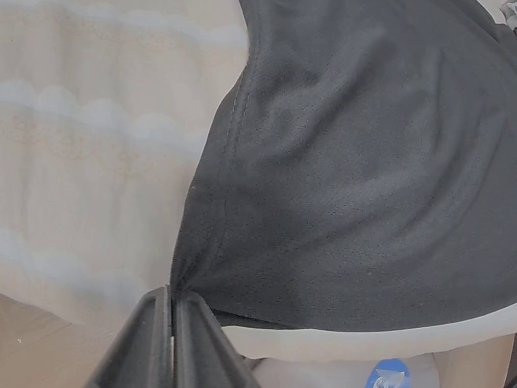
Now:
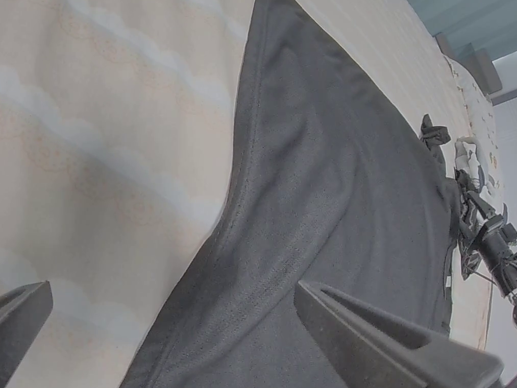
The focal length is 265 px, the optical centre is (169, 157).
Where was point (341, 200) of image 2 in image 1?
[374, 27]
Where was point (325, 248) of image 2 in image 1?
[375, 65]
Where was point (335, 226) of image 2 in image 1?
[377, 48]
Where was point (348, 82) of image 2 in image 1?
out of view
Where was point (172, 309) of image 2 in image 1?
[220, 115]
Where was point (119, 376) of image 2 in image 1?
[181, 195]
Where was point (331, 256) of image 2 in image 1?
[387, 74]
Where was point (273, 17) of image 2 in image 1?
out of view
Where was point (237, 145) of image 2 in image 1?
out of view
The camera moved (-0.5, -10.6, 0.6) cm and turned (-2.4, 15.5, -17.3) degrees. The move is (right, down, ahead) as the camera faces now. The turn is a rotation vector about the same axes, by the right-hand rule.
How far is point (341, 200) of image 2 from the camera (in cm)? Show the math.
Same point in image 1: (374, 27)
Lens distortion: too large to triangulate
Estimated depth ≈ 20.6 cm
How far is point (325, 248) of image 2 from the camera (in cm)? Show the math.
Same point in image 1: (375, 65)
Lens distortion: too large to triangulate
Estimated depth ≈ 18.6 cm
